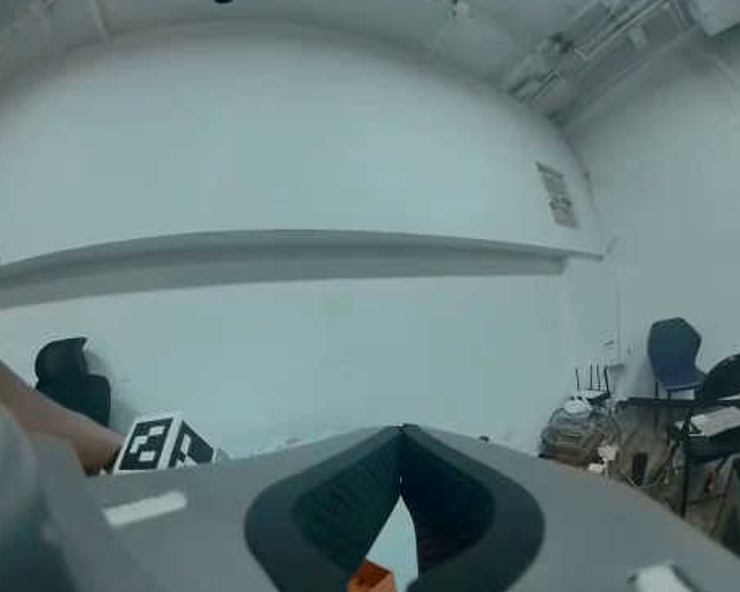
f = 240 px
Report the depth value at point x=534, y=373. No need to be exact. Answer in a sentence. In this image, the depth of point x=534, y=373 is roughly 126 centimetres.
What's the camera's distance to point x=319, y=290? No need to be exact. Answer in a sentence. The distance from the camera to point x=319, y=290 is 106 centimetres.
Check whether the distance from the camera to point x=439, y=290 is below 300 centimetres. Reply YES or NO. YES.
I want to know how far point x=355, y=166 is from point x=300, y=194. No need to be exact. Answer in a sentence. The vector from point x=355, y=166 to point x=300, y=194 has a length of 29 centimetres.
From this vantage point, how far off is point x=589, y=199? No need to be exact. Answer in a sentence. Measured from the camera, point x=589, y=199 is 165 centimetres away.
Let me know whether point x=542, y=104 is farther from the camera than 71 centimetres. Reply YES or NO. YES.
